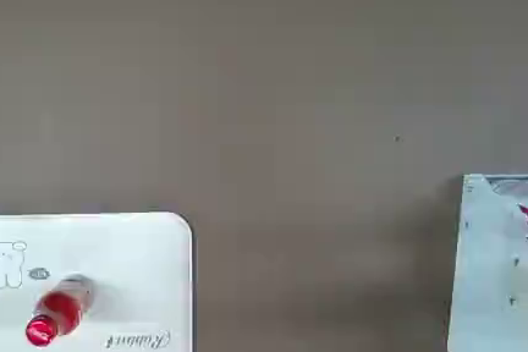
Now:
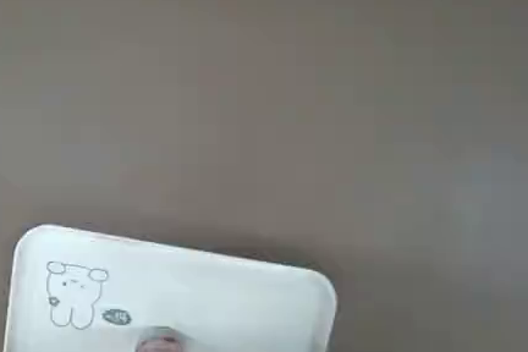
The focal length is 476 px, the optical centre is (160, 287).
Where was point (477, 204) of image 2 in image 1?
[279, 140]
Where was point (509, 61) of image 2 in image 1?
[274, 34]
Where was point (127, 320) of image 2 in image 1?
[47, 275]
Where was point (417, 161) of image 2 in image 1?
[227, 118]
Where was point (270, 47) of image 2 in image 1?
[102, 58]
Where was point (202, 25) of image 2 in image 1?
[51, 52]
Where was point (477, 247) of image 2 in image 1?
[287, 171]
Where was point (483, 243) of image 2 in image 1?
[291, 168]
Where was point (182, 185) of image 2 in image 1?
[63, 169]
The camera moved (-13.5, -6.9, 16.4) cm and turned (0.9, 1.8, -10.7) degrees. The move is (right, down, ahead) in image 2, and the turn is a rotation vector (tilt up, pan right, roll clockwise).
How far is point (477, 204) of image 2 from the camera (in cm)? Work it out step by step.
In image 1: (279, 140)
Lens distortion: small
Corrected for the turn = (279, 140) rotated by (-0.9, -1.8, 10.7) degrees = (287, 172)
Parallax in x = 287 - 477 = -190 px
Pixels from centre = 287 - 160 = 127 px
Depth = (focal length * move right - pixels from centre * move ahead) / parallax = (476 * (-13.5) - 127 * 16.4) / (-190) = (-6426 - 2082.8) / (-190) = -8508.8 / (-190) = 44.8 cm
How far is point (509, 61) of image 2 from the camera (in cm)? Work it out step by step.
In image 1: (274, 34)
Lens distortion: small
Corrected for the turn = (274, 34) rotated by (-0.9, -1.8, 10.7) degrees = (301, 69)
Parallax in x = 301 - 509 = -208 px
Pixels from centre = 301 - 160 = 141 px
Depth = (focal length * move right - pixels from centre * move ahead) / parallax = (476 * (-13.5) - 141 * 16.4) / (-208) = (-6426 - 2312.4) / (-208) = -8738.4 / (-208) = 42.0 cm
